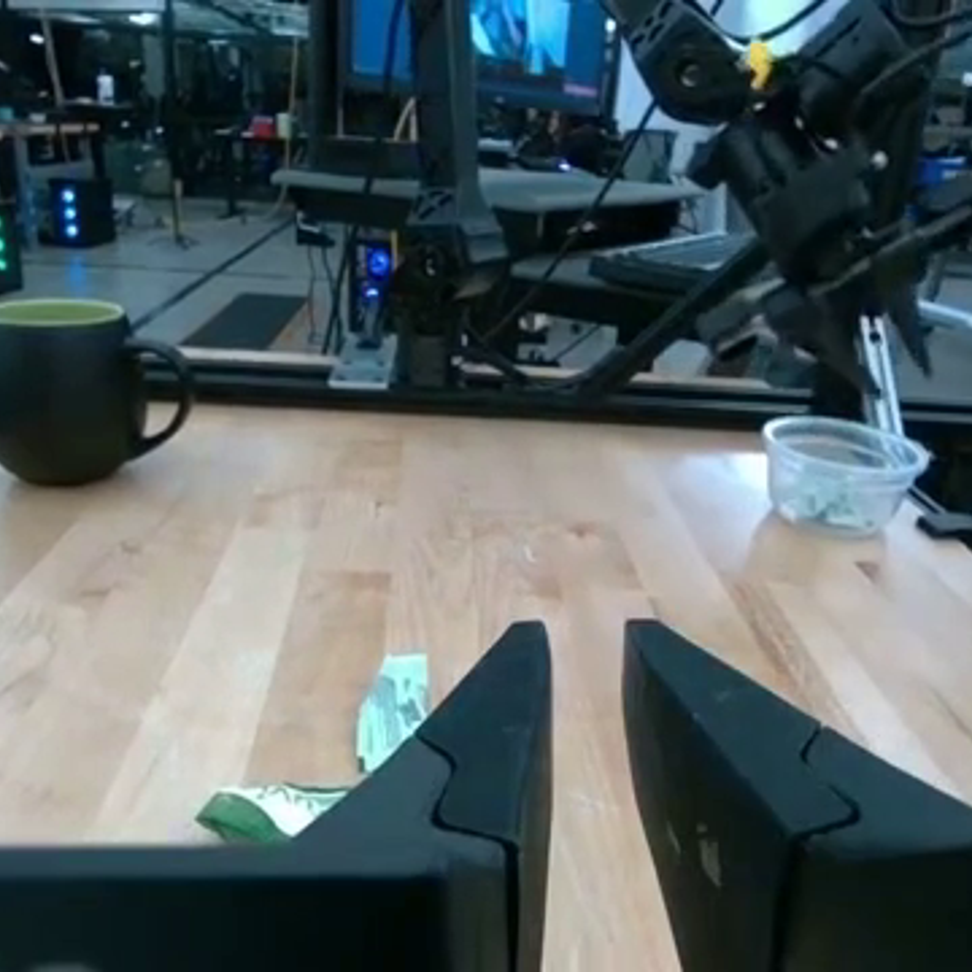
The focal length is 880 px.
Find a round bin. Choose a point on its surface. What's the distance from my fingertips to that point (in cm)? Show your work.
Where the fingertips would meet: pixel (579, 647), depth ≈ 11.0 cm
Round bin: pixel (843, 473), depth ≈ 56.6 cm
Forward = object depth − fingertip depth = 56.6 − 11.0 = 45.6 cm
Right of the fingertips ≈ 21.4 cm
Down from the fingertips ≈ -3.3 cm
Distance = √(forward² + right² + down²) = √(45.6² + 21.4² + (-3.3)²) = 50.5 cm
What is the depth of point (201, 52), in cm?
445.7
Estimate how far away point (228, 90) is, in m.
4.539
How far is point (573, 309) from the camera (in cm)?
107.6
